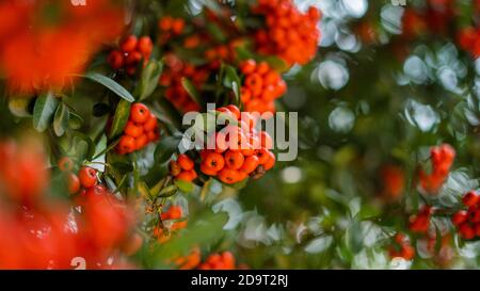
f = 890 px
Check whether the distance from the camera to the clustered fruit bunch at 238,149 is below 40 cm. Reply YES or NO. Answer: YES
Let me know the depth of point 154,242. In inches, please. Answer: about 13.4 in
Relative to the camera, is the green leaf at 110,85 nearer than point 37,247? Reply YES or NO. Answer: NO
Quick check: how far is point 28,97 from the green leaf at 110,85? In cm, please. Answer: about 2.8 cm
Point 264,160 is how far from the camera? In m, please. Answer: about 0.326 m
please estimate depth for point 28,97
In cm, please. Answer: about 29.9 cm
